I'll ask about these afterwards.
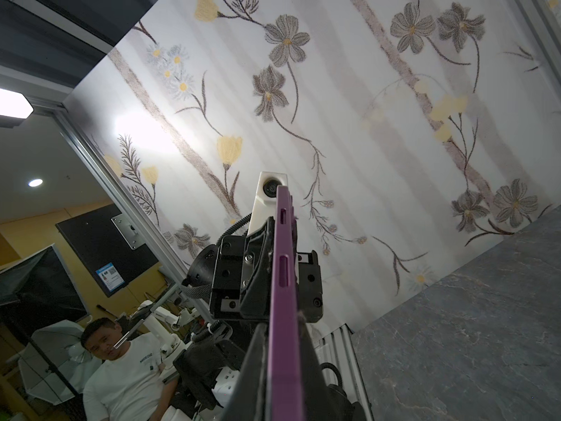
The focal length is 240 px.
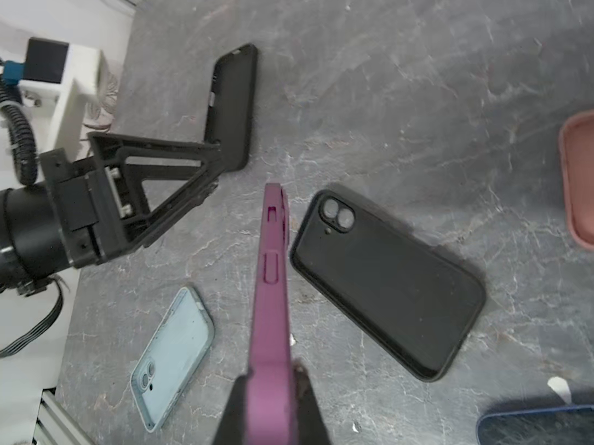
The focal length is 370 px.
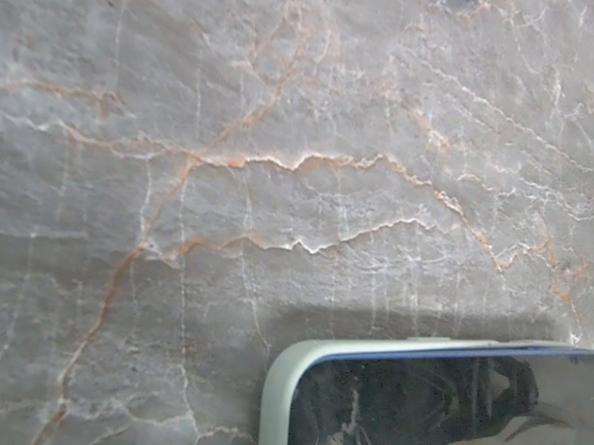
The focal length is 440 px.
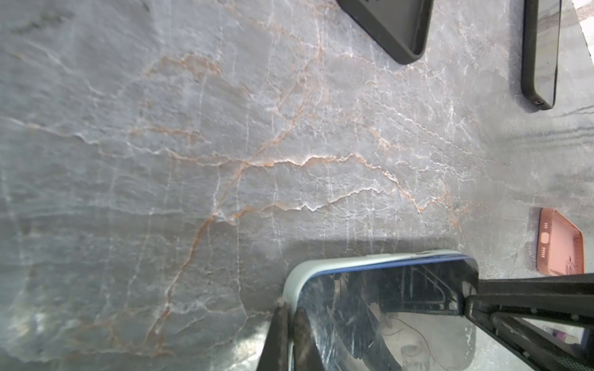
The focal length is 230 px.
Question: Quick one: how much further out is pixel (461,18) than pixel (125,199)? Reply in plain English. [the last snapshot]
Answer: Along the optical axis, pixel (461,18) is offset behind pixel (125,199) by 115 millimetres.

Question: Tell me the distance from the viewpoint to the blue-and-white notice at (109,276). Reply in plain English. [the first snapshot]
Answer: Seen from the camera, the blue-and-white notice at (109,276) lies at a depth of 674 millimetres.

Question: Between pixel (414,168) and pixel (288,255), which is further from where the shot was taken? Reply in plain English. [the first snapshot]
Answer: Checking pixel (288,255) against pixel (414,168), the farther from the camera turns out to be pixel (414,168).

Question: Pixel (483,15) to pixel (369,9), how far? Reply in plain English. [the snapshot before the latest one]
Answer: Measured in 3D, the distance from pixel (483,15) to pixel (369,9) is 59 millimetres.

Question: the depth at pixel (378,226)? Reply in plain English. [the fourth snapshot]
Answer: Pixel (378,226) has a depth from the camera of 141 millimetres.

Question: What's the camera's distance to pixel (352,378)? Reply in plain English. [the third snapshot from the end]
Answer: Judging by eye, pixel (352,378) is 300 millimetres from the camera.

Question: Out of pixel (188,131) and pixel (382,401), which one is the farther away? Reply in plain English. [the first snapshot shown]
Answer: Seen from the camera, of pixel (188,131) and pixel (382,401) the further one is pixel (188,131).

